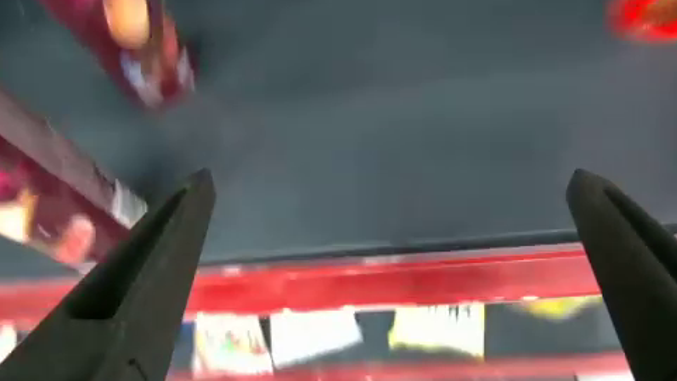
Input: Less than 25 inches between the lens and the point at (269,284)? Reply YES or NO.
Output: YES
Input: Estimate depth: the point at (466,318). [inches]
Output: 25.3 inches
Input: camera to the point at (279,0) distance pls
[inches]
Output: 17.4 inches
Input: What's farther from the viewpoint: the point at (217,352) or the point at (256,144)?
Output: the point at (217,352)
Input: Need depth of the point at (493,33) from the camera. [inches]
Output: 14.3 inches
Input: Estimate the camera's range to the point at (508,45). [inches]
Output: 13.9 inches
